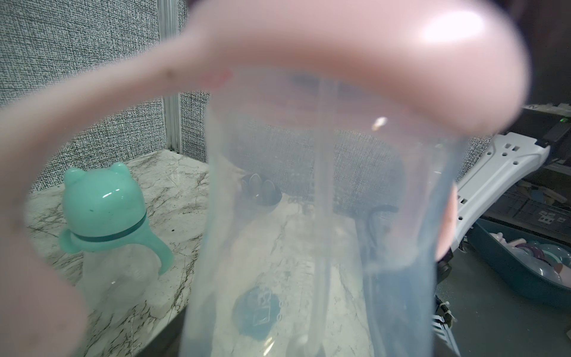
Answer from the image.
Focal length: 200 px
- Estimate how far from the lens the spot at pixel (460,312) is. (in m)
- It's roughly 0.400 meters from the lens.
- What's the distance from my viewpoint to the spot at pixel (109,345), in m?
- About 0.237 meters.
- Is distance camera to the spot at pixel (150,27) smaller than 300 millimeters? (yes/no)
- no
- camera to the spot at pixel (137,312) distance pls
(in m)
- That's 0.270 meters.
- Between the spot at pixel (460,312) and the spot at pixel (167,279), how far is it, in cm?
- Somewhere around 55.2 centimeters.
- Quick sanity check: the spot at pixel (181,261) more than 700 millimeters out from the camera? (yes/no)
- no
